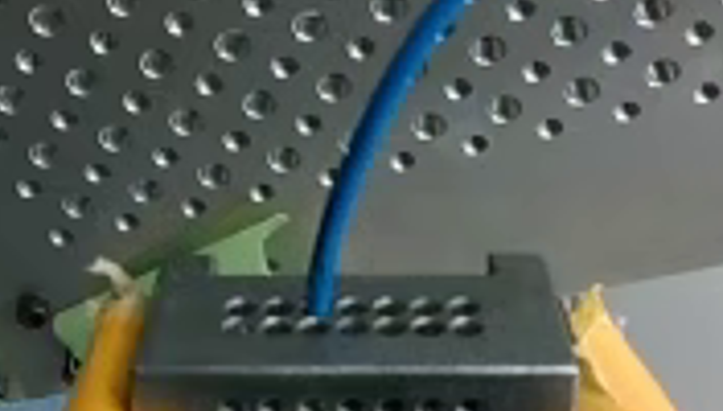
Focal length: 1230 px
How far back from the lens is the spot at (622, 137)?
Maybe 0.335 m.
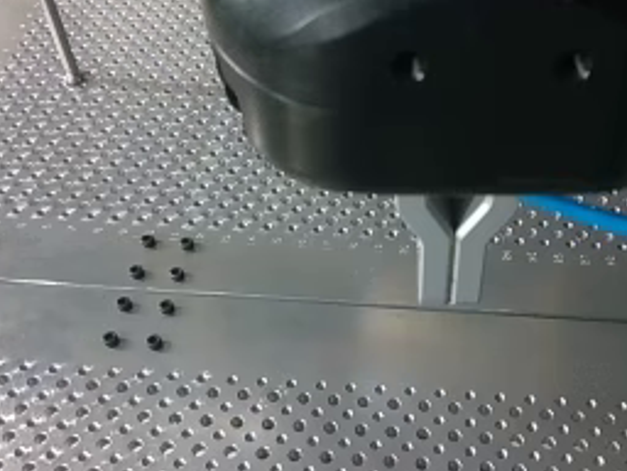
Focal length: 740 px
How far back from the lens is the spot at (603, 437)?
Maybe 0.458 m.
